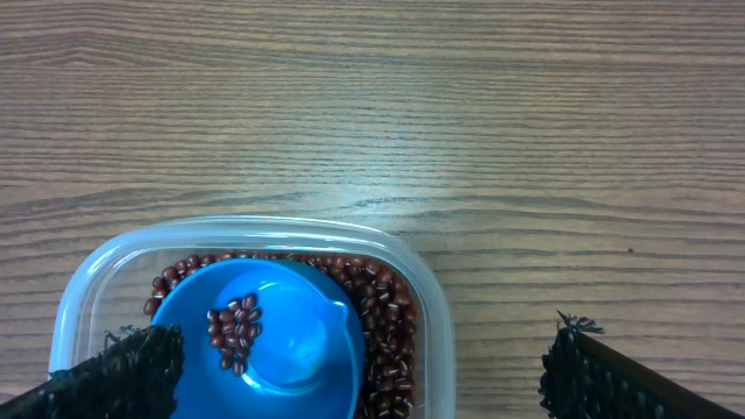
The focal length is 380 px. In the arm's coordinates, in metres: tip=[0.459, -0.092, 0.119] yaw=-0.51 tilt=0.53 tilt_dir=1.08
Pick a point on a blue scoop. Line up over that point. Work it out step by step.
Blue scoop: pixel (298, 383)
Going straight down, the gripper lands at: (372, 300)
Gap right in the picture ≈ -0.035 m
Gap up in the picture ≈ -0.040 m
Picture right, in the arm's axes = (cos(yaw), sin(yaw)) = (cos(-0.51), sin(-0.51)) = (0.873, -0.488)
Picture up, in the arm's axes = (-sin(yaw), cos(yaw)) = (0.488, 0.873)
Move = gap right * picture right + gap up * picture up = -0.035 * (0.873, -0.488) + (-0.040) * (0.488, 0.873) = (-0.050, -0.018) m
Goal = tip + move = (0.459, -0.092) + (-0.050, -0.018) = (0.409, -0.110) m
Distance to move = sqrt((-0.050)^2 + (-0.018)^2) = 0.053 m
Lined up before the move (within 0.02 m)? 0.053 >= 0.02, so no
